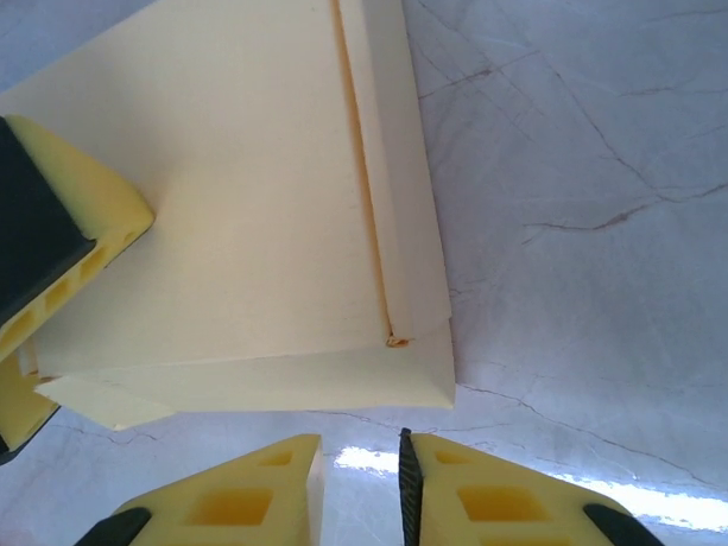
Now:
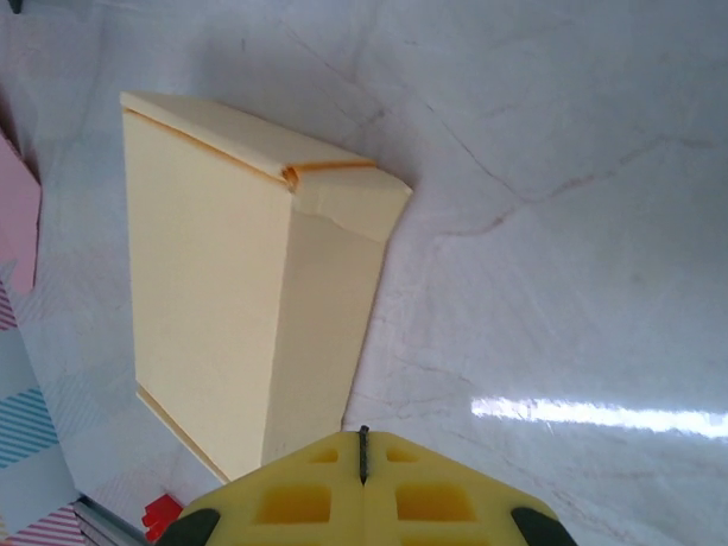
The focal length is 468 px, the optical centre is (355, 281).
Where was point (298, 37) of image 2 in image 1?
out of view
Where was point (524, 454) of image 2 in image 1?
hidden
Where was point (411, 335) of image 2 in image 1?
[461, 345]
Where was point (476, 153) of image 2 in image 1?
[609, 136]
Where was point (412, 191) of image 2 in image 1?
[506, 168]
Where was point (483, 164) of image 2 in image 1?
[616, 149]
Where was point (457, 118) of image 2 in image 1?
[593, 91]
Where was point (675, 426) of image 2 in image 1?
out of view
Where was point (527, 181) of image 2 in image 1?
[671, 175]
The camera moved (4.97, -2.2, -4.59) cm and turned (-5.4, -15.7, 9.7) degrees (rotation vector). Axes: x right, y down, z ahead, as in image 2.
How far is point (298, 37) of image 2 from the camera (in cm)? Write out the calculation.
Same point in image 1: out of view, so can't triangulate
Estimated depth ≈ 17.1 cm
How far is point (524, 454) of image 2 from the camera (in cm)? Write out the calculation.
Same point in image 1: hidden, so can't triangulate
Estimated depth ≈ 15.4 cm
